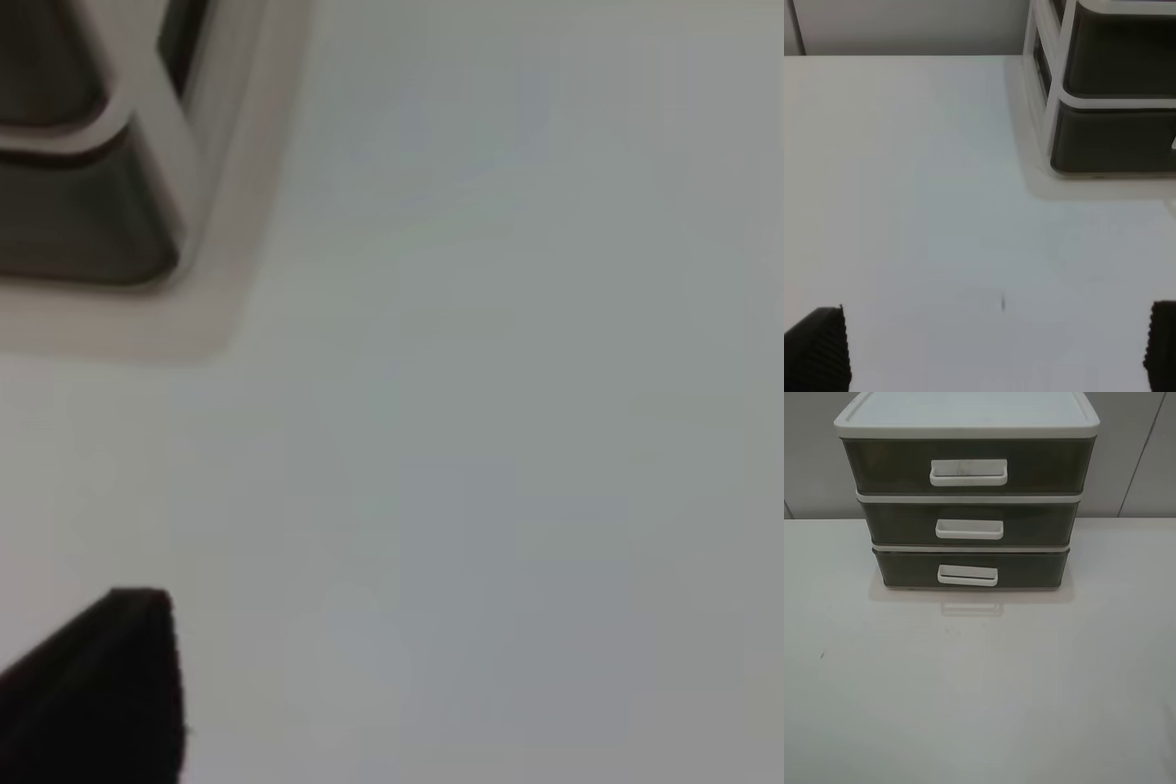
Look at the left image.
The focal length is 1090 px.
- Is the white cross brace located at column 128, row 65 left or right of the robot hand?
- Left.
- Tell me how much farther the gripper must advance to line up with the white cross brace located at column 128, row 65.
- 24.8 cm.
